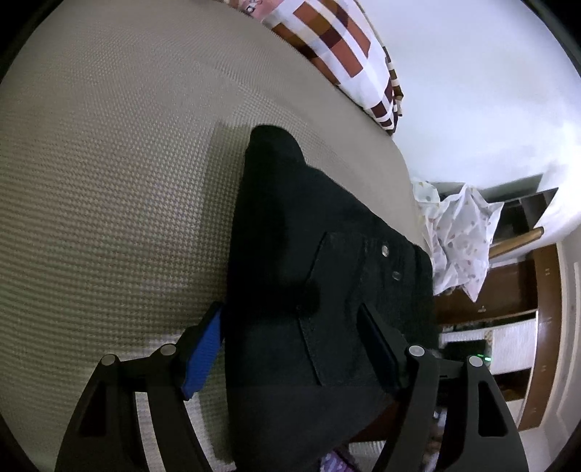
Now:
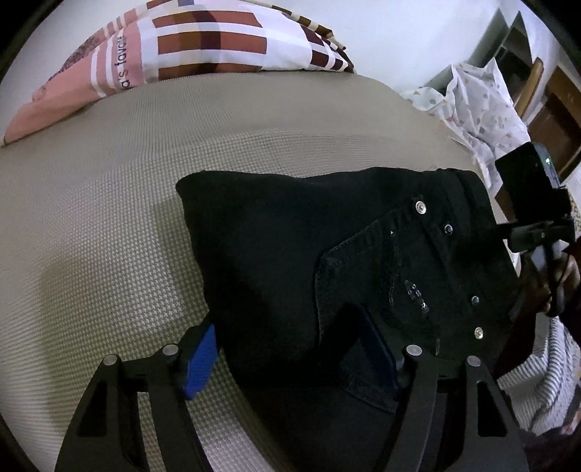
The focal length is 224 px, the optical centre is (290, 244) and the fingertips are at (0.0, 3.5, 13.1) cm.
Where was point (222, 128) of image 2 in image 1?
[293, 106]
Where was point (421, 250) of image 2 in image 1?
[375, 277]
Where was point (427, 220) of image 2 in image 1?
[386, 262]
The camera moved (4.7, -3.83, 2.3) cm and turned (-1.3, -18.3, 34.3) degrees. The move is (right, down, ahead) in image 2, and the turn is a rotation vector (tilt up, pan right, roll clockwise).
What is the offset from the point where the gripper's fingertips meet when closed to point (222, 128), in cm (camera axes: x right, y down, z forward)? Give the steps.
Same point in image 1: (293, 106)
Lens distortion: noticeable, but triangulation still works here
Corrected for the turn = (293, 106) rotated by (1.3, 18.3, -34.3) degrees = (280, 101)
Shift in x = 280 - 222 = 58 px
Pixels from centre = 280 - 290 = -10 px
Depth = (focal length · move right - pixels from centre · move ahead) / shift = (224 · 4.7 - (-10) · 2.3) / 58 = (1052.8 - (-23)) / 58 = 1075.8 / 58 = 18.5 cm
Right of the camera ≈ -6.5 cm
Down from the camera ≈ -11.1 cm
From the fingertips = (right, down, depth) - fingertips = (-6.5, -11.1, 18.5) - (0.0, 3.5, 13.1) = (-6.5, -14.6, 5.4) cm
Would closing now pinch that exact spot? no
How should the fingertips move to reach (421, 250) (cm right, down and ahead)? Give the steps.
Same point in image 1: (375, 277)
Lens distortion: too large to triangulate
Depth ≈ 12.9 cm
Right of the camera ≈ 8.6 cm
Down from the camera ≈ 0.4 cm
From the fingertips = (right, down, depth) - fingertips = (8.6, 0.4, 12.9) - (0.0, 3.5, 13.1) = (8.6, -3.1, -0.2) cm
Would closing now pinch that exact spot? no
